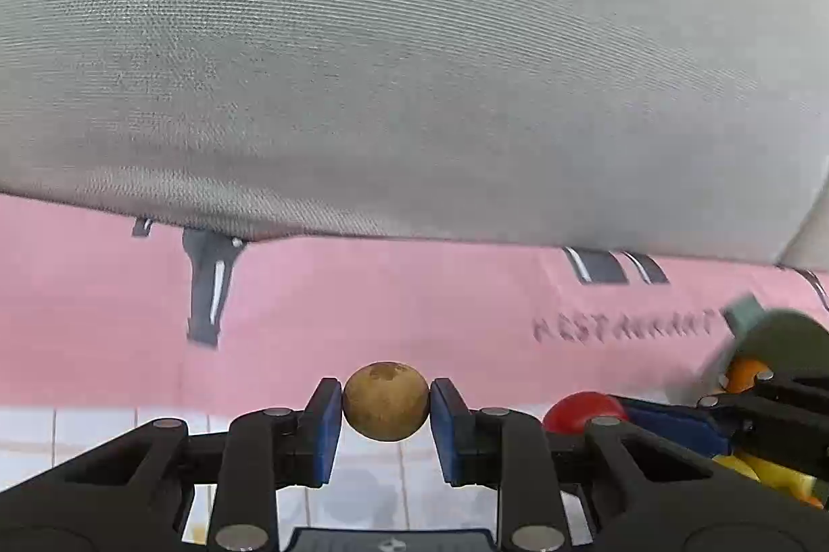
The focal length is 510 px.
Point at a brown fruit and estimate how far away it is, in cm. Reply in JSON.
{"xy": [387, 409], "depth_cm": 13.3}
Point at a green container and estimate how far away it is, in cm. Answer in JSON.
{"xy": [795, 340], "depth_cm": 26.0}
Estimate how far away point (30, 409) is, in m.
0.193
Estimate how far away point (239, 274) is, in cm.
26.8
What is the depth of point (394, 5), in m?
0.233
